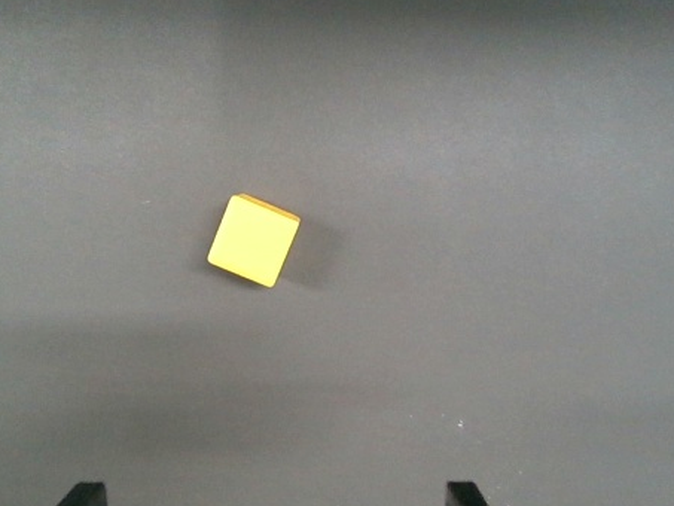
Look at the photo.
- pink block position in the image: can't see any pink block
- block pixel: (253,240)
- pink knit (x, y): no pink knit in view
